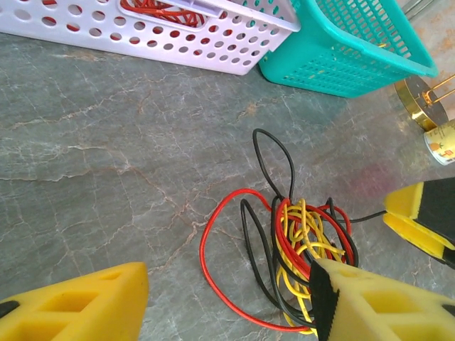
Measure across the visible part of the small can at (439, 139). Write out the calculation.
Real size: about 6.9 cm
Edges: (439, 126), (439, 162)
Size in pixels = 162 - 126 = 36 px
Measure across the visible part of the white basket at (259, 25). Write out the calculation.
Real size: about 21.3 cm
Edges: (28, 37), (286, 37)
Size in pixels = 286 - 28 = 258 px
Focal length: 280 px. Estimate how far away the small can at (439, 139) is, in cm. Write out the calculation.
Distance = focal length * real size / size in pixels = 280 * 6.9 / 36 = 53.7 cm
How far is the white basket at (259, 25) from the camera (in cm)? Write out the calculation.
Distance = focal length * real size / size in pixels = 280 * 21.3 / 258 = 23.1 cm
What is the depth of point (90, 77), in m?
0.22
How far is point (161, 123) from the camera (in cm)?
23.4
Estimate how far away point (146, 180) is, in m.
0.21
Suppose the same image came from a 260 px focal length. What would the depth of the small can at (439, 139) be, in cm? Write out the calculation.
Distance = focal length * real size / size in pixels = 260 * 6.9 / 36 = 49.8 cm
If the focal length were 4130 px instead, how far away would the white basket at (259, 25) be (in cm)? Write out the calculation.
Distance = focal length * real size / size in pixels = 4130 * 21.3 / 258 = 341.0 cm
